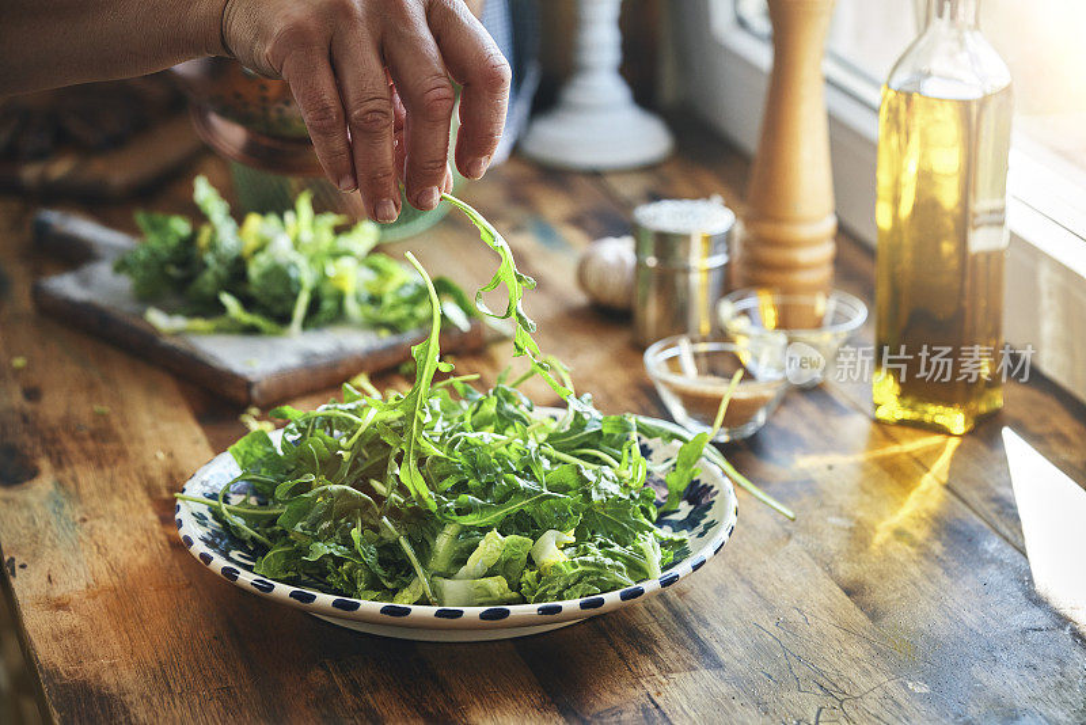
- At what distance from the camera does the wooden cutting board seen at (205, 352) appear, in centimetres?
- 122.8 cm
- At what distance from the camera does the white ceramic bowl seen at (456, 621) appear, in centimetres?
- 90.7 cm
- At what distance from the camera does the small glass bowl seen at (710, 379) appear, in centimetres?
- 118.7 cm
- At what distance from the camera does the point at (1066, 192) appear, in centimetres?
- 122.5 cm
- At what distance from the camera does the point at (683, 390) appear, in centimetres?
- 115.1 cm
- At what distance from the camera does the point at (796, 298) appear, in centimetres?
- 126.3 cm
